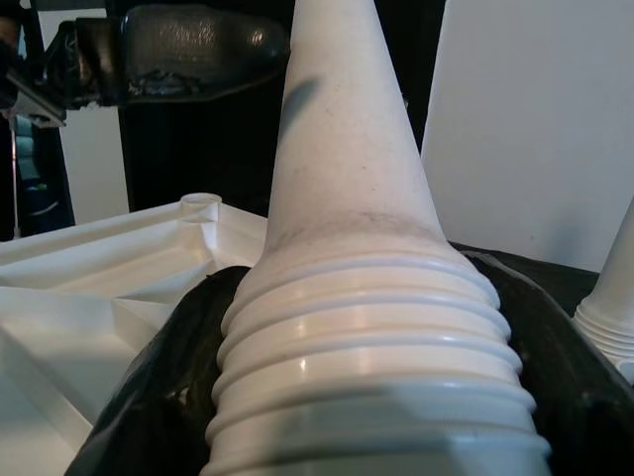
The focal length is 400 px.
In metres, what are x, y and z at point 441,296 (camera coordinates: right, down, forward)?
(0.018, 0.009, 0.057)

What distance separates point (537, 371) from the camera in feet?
0.199

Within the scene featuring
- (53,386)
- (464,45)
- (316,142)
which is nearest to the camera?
(316,142)

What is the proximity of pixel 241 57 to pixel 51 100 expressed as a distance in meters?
0.056

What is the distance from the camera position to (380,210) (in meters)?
0.069

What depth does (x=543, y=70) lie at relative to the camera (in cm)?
49.9

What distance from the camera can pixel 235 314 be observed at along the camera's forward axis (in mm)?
64

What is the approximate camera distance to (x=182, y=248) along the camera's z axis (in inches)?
18.08

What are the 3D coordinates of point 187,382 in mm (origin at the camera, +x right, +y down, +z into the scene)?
(-19, 22, 59)

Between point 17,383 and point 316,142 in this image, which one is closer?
point 316,142

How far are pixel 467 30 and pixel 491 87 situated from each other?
0.283 feet

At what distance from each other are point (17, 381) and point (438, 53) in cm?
58.9

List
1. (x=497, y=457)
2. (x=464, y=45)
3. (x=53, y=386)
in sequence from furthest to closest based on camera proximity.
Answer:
(x=464, y=45) → (x=53, y=386) → (x=497, y=457)

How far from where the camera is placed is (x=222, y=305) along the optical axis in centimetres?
7.1

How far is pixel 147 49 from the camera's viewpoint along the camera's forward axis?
0.111 meters

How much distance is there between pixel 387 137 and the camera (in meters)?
0.086

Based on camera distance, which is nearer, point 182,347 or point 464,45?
point 182,347

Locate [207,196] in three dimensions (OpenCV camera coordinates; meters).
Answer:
(-0.143, -0.047, 0.523)

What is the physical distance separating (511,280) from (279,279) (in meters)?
0.043

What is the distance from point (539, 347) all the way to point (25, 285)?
41.6 cm

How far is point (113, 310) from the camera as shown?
0.311 m

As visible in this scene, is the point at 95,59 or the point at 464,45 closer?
the point at 95,59
